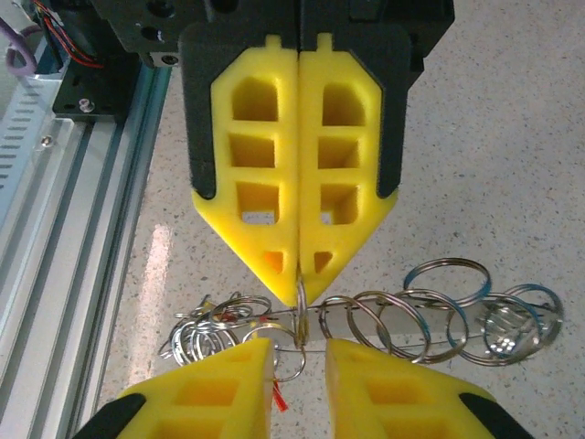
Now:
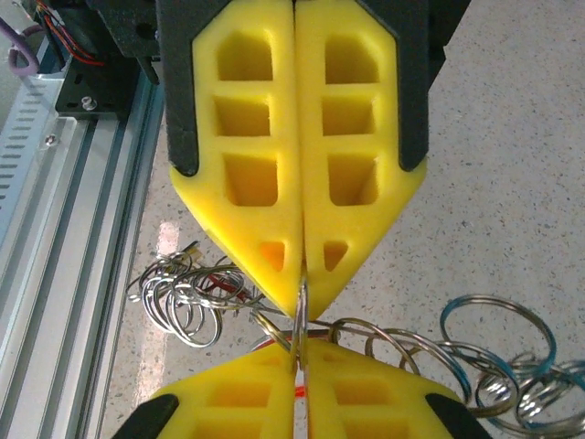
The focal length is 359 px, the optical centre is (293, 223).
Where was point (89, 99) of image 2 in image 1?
[86, 101]
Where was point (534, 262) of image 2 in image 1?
[523, 274]
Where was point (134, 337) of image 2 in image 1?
[127, 342]
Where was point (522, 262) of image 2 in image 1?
[512, 273]
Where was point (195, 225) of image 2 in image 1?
[190, 230]
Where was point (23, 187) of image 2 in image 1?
[17, 188]
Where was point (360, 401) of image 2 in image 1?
on the gripper
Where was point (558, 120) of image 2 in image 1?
[548, 135]
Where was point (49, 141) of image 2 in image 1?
[46, 142]
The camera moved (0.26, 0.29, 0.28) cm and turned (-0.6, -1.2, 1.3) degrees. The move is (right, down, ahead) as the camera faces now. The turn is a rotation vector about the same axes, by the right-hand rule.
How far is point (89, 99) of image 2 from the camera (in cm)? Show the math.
Match in image 1: (86, 101)
Lens distortion: small
With the camera's turn undone = (86, 101) rotated by (0.6, 1.2, -1.3) degrees = (92, 103)
Parallax in y = 103 − 99 = 4 px, too small to triangulate
Depth ≈ 34.6 cm
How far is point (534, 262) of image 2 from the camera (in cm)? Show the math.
Match in image 1: (523, 274)
Lens distortion: small
With the camera's turn undone = (523, 274) rotated by (0.6, 1.2, -1.3) degrees = (535, 265)
Parallax in y = 265 − 262 = 3 px, too small to triangulate
Depth ≈ 29.6 cm
